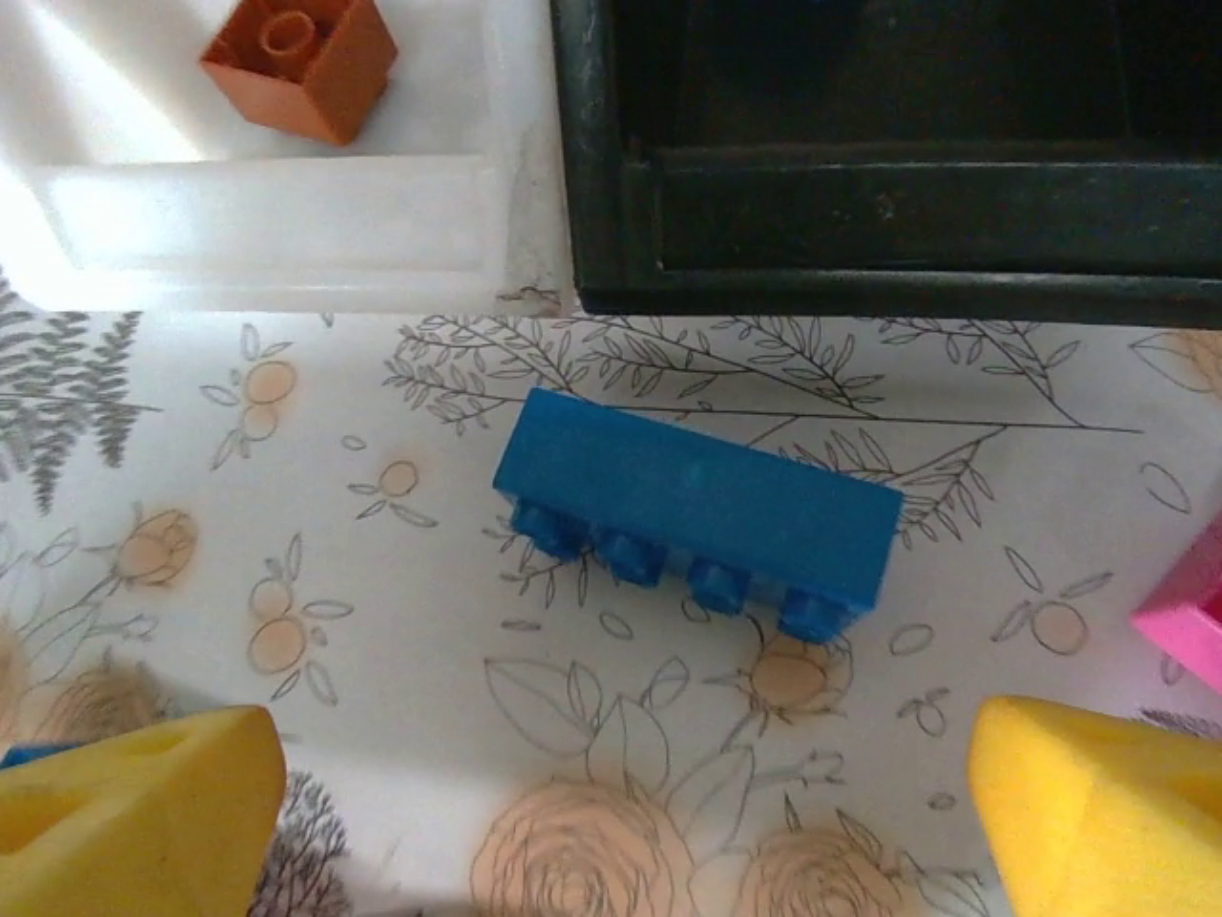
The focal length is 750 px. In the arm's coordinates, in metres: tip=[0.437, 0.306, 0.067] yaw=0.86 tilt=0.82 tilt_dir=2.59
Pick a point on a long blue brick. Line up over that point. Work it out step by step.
Long blue brick: pixel (699, 512)
Where the gripper would land: (668, 742)
Gap right in the image ~ 0.010 m
Gap up in the image ~ 0.034 m
Image right, in the arm's axes = (cos(yaw), sin(yaw)) = (cos(0.86), sin(0.86)) = (0.652, 0.758)
Image up, in the arm's axes = (-sin(yaw), cos(yaw)) = (-0.758, 0.652)
Move = gap right * image right + gap up * image up = 0.010 * (0.652, 0.758) + 0.034 * (-0.758, 0.652) = (-0.019, 0.030) m
New position = tip + move = (0.437, 0.306) + (-0.019, 0.030) = (0.418, 0.336) m
Length of the move = sqrt((-0.019)**2 + 0.030**2) = 0.036 m
Already lined up (within 0.02 m)? 0.036 >= 0.02, so no
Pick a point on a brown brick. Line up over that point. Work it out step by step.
Brown brick: pixel (298, 62)
Where the gripper would land: (668, 742)
Gap right in the image ~ -0.077 m
Gap up in the image ~ 0.150 m
Image right, in the arm's axes = (cos(yaw), sin(yaw)) = (cos(0.86), sin(0.86)) = (0.652, 0.758)
Image up, in the arm's axes = (-sin(yaw), cos(yaw)) = (-0.758, 0.652)
Move = gap right * image right + gap up * image up = -0.077 * (0.652, 0.758) + 0.150 * (-0.758, 0.652) = (-0.164, 0.039) m
New position = tip + move = (0.437, 0.306) + (-0.164, 0.039) = (0.273, 0.345) m
Length of the move = sqrt((-0.164)**2 + 0.039**2) = 0.169 m
Already lined up (within 0.02 m)? 0.169 >= 0.02, so no
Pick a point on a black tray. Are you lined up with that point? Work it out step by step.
Black tray: pixel (862, 222)
Where the gripper would land: (668, 742)
Gap right in the image ~ 0.041 m
Gap up in the image ~ 0.079 m
Image right, in the arm's axes = (cos(yaw), sin(yaw)) = (cos(0.86), sin(0.86)) = (0.652, 0.758)
Image up, in the arm's axes = (-sin(yaw), cos(yaw)) = (-0.758, 0.652)
Move = gap right * image right + gap up * image up = 0.041 * (0.652, 0.758) + 0.079 * (-0.758, 0.652) = (-0.033, 0.083) m
New position = tip + move = (0.437, 0.306) + (-0.033, 0.083) = (0.404, 0.389) m
Length of the move = sqrt((-0.033)**2 + 0.083**2) = 0.089 m
Lined up (within 0.02 m)? 0.089 >= 0.02, so no
